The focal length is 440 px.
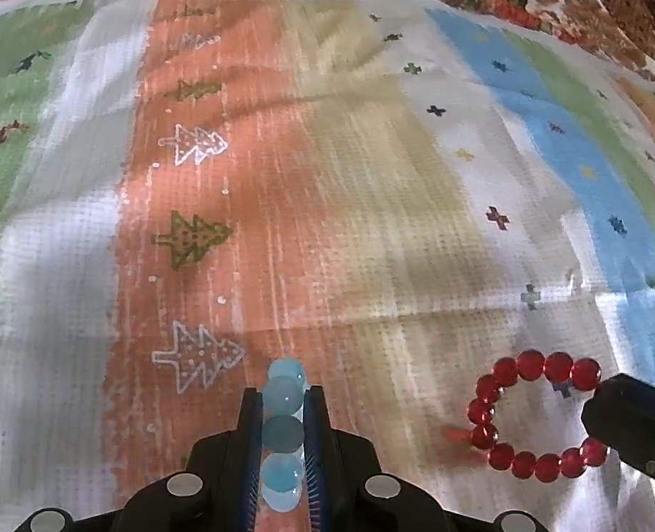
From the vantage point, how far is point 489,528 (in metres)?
0.061

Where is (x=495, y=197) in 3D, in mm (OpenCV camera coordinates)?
(116, -48, 287)

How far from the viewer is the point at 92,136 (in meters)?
0.249

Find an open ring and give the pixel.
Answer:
(525,418)

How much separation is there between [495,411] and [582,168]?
26.1cm

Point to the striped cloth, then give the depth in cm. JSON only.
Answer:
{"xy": [57, 251], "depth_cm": 19.7}

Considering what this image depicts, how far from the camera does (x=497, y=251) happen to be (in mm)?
258

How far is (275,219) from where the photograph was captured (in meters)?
0.239

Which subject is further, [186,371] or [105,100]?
[105,100]

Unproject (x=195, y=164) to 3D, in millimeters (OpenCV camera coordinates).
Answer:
(-77, -61, 249)

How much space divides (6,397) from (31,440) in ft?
0.079

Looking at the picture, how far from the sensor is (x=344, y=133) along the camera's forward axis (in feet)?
0.968

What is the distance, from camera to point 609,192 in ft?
1.112

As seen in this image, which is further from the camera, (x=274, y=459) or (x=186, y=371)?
(x=186, y=371)

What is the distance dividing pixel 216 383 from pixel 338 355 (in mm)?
57

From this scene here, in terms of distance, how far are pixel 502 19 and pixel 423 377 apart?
1.851ft

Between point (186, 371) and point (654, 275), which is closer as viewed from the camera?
point (186, 371)

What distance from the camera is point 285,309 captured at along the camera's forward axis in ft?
0.690

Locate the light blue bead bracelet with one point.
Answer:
[280,433]

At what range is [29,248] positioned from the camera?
193mm
